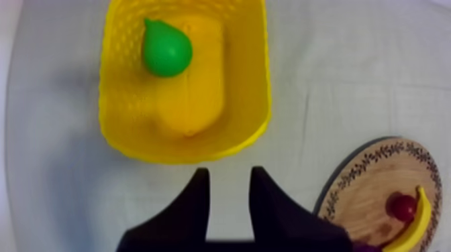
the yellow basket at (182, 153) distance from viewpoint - 279 millimeters
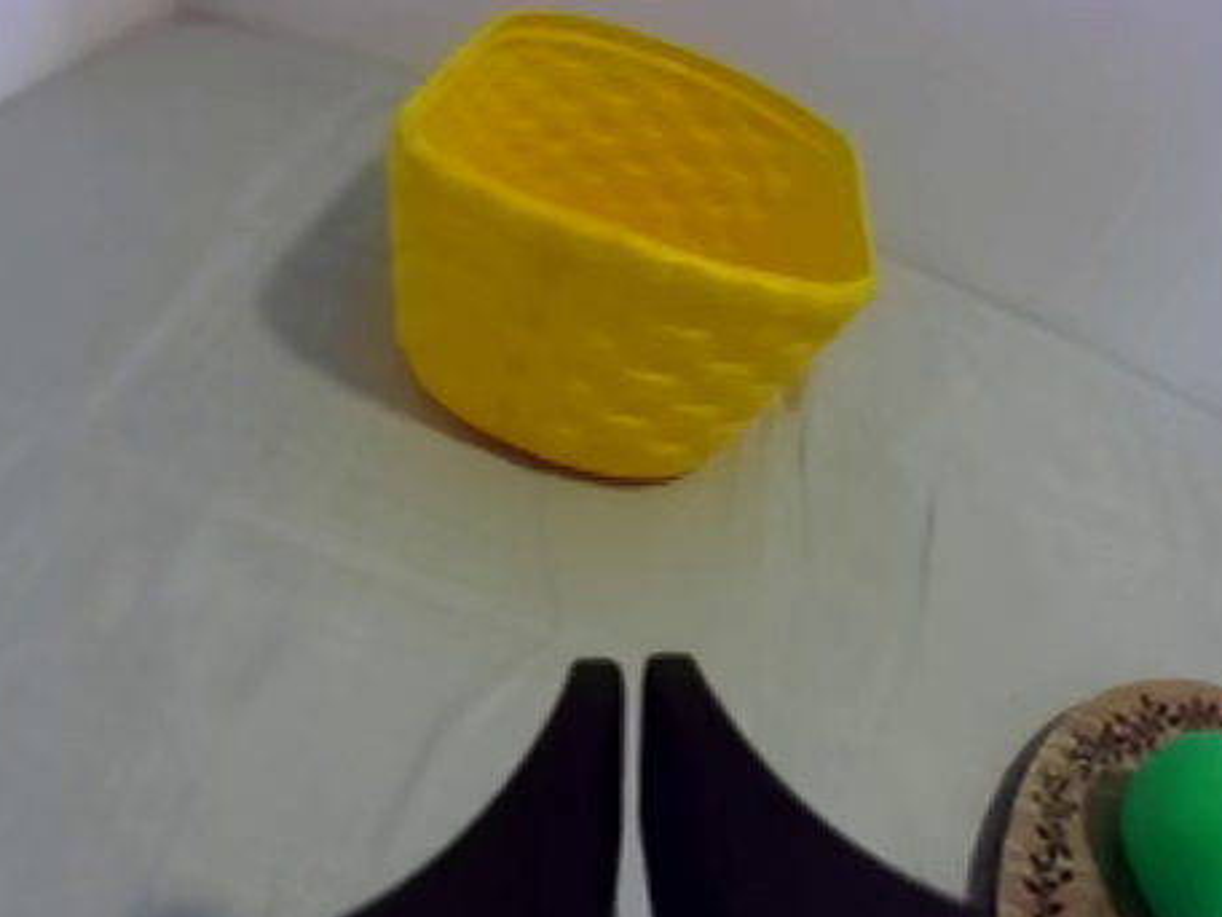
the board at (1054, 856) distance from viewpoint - 348 millimeters
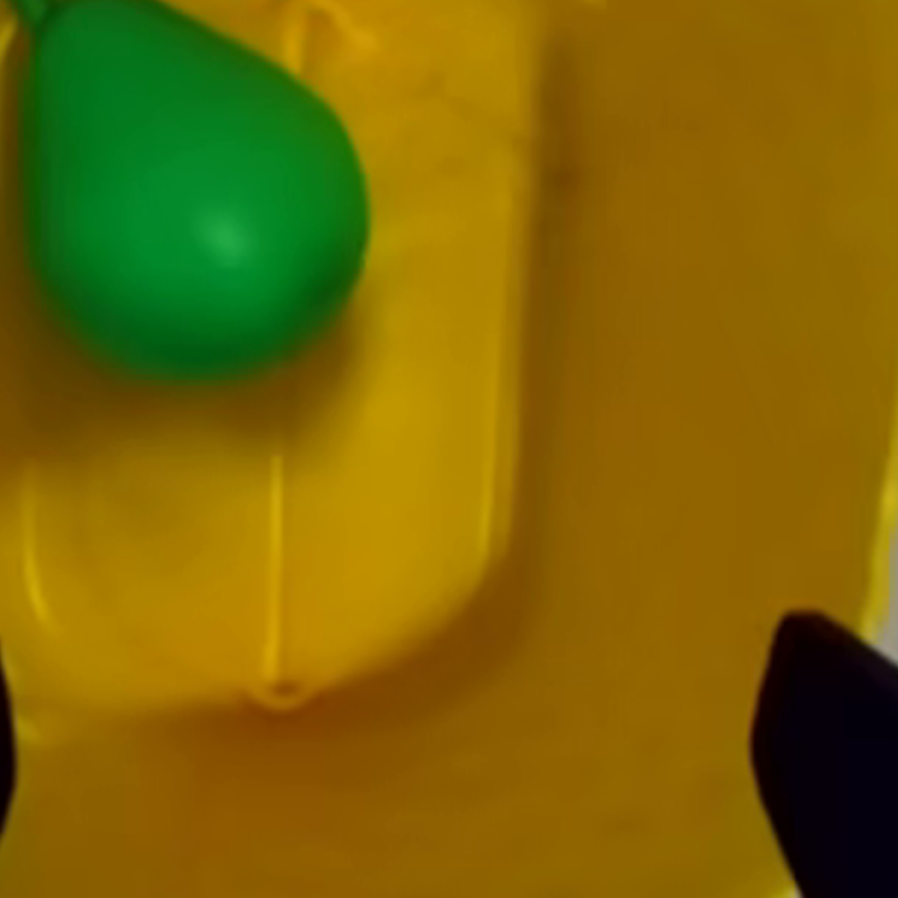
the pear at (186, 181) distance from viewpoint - 187 millimeters
